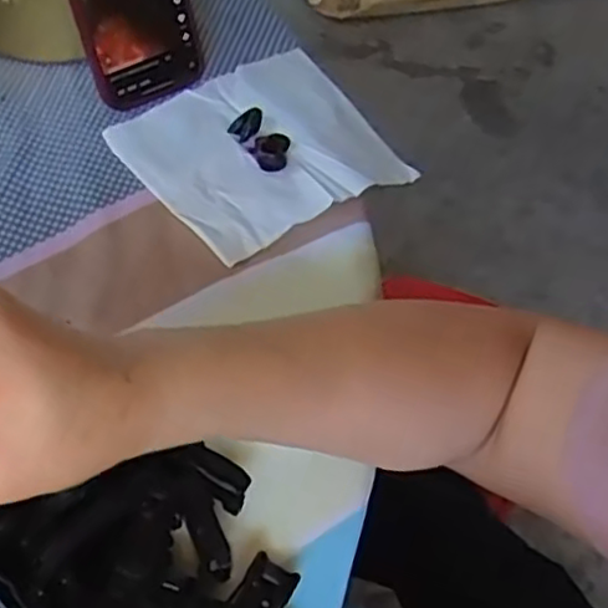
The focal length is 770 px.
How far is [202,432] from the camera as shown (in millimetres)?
286

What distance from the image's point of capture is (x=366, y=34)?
2.06 metres

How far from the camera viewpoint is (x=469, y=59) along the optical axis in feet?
7.00

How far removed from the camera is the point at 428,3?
2.11 metres

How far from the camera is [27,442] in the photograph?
231mm

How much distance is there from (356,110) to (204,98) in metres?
0.10

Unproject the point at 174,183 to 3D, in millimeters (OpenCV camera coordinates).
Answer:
(-78, -72, 459)

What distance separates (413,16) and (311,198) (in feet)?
5.86

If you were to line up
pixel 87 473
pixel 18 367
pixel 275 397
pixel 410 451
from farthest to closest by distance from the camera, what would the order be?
pixel 410 451 > pixel 275 397 > pixel 87 473 > pixel 18 367

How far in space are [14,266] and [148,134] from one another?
0.399 ft

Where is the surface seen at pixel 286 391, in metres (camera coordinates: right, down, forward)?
(-0.007, 0.034, 0.301)

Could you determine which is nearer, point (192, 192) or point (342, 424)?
point (342, 424)

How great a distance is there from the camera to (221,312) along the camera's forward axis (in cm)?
41.1

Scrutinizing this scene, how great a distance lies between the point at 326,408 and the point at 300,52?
32.9cm

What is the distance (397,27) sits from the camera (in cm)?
207.0

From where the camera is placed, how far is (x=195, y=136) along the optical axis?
48.6 centimetres

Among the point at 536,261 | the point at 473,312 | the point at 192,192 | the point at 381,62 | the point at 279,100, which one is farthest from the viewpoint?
the point at 381,62

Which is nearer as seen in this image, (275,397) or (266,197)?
(275,397)

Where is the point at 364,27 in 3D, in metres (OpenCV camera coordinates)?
(0.156, -0.725, 2.065)

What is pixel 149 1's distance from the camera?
49.5cm

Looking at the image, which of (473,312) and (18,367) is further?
(473,312)

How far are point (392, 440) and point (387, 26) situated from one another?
190.4cm

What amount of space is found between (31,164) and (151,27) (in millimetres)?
120
